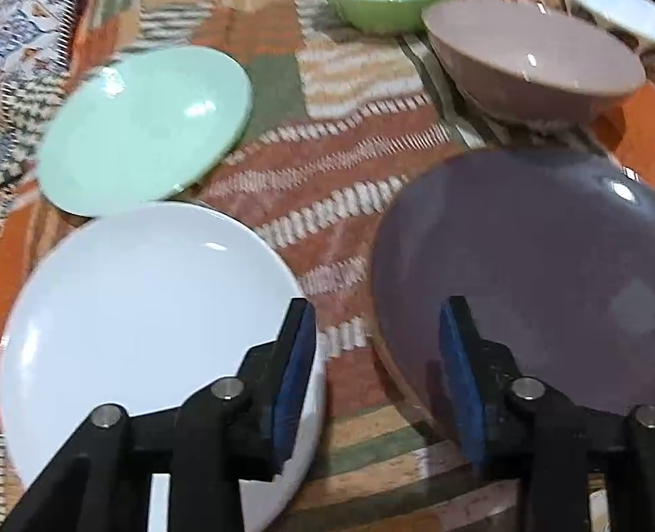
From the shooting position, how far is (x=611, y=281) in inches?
6.87

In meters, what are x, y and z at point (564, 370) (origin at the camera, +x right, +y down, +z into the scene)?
(0.098, 0.048, 0.154)

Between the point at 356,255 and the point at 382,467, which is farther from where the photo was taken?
the point at 356,255

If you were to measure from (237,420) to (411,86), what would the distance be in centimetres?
24.6

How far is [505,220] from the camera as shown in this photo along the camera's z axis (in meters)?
0.198

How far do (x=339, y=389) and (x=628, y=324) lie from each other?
0.140 m

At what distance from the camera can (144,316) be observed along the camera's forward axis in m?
0.211

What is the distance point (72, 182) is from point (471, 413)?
0.293 meters

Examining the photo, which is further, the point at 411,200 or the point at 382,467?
the point at 411,200

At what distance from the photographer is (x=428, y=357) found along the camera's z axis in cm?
15.5

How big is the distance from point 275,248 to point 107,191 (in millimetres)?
133

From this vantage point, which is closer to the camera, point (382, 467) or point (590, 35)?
point (382, 467)

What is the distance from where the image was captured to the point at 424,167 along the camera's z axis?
22.4 cm

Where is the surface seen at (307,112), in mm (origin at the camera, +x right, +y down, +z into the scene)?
(-15, -102, 268)

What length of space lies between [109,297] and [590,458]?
0.758 feet

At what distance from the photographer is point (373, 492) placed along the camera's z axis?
0.495ft

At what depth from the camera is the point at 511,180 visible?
208 millimetres

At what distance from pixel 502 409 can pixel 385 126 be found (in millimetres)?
206

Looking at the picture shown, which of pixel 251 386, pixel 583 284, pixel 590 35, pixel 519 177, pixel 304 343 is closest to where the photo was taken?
pixel 251 386

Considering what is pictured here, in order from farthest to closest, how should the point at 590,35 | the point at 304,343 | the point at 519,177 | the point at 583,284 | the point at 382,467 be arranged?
the point at 590,35 → the point at 519,177 → the point at 583,284 → the point at 382,467 → the point at 304,343

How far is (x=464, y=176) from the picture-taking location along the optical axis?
0.209 m

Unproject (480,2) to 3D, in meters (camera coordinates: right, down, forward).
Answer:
(0.114, -0.200, 0.257)

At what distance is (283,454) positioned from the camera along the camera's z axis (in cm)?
7.9
